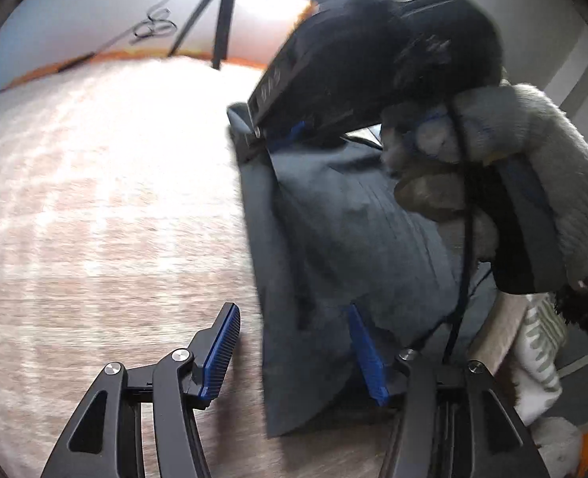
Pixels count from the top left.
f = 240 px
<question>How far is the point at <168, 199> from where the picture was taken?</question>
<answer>15.7 cm from the camera.</answer>
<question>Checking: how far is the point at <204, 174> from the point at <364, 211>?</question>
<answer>roughly 14.5 cm</answer>
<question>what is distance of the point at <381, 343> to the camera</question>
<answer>The point at <381, 343> sits about 8.4 cm away.</answer>
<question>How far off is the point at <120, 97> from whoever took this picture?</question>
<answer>Maybe 18.8 cm.</answer>
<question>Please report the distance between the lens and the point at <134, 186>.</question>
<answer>It's roughly 14.9 cm from the lens.</answer>
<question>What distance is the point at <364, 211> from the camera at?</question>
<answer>I'd estimate 22.1 cm.</answer>
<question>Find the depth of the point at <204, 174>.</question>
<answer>Depth: 18.3 cm.</answer>
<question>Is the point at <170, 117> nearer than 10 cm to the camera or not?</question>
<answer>no</answer>
